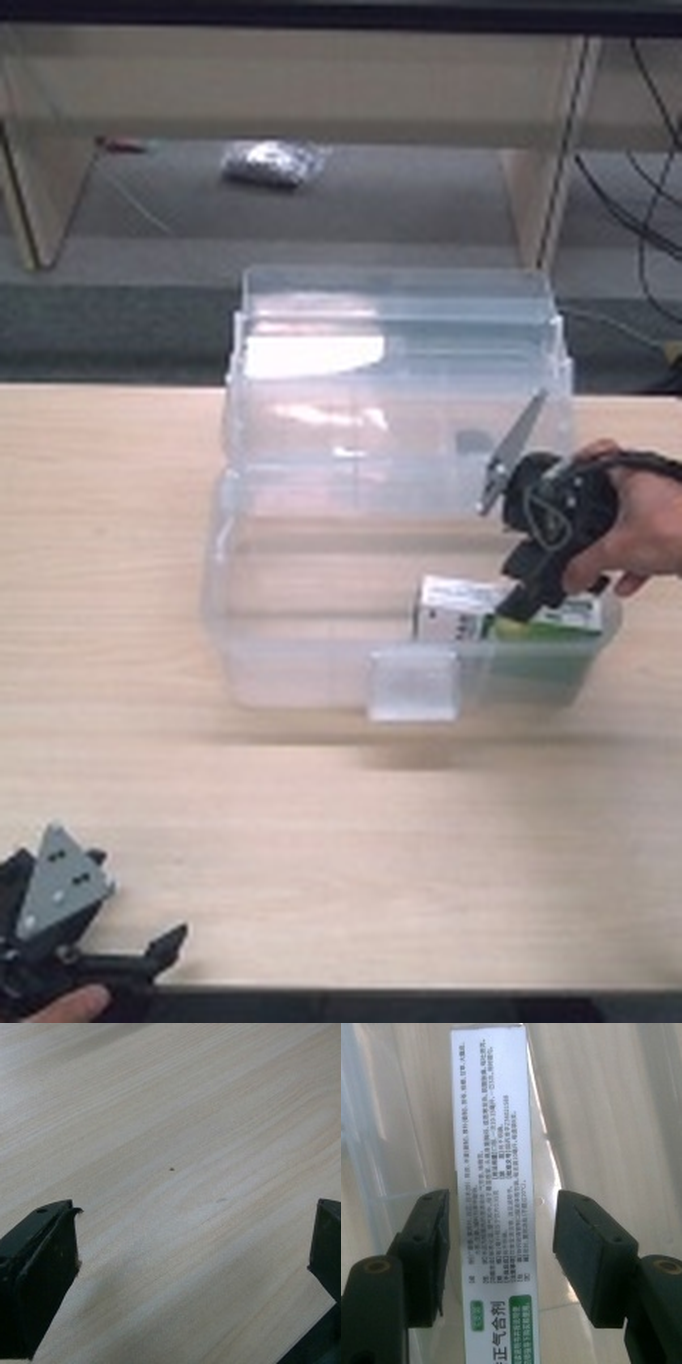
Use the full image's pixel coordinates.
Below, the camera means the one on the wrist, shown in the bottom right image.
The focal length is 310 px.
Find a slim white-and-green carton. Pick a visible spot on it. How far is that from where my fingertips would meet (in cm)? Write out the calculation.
Where the fingertips would meet: at (498, 1211), depth ≈ 11.2 cm
Slim white-and-green carton: at (493, 1165), depth ≈ 10.9 cm
Ahead = object depth - fingertip depth = 10.9 - 11.2 = -0.3 cm
Right of the fingertips ≈ -0.2 cm
Down from the fingertips ≈ -1.6 cm
Straight-line distance = sqrt(ahead^2 + right^2 + down^2) = sqrt((-0.3)^2 + (-0.2)^2 + (-1.6)^2) = 1.6 cm
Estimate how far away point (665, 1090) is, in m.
0.20
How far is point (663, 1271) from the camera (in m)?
0.07
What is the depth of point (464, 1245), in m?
0.11
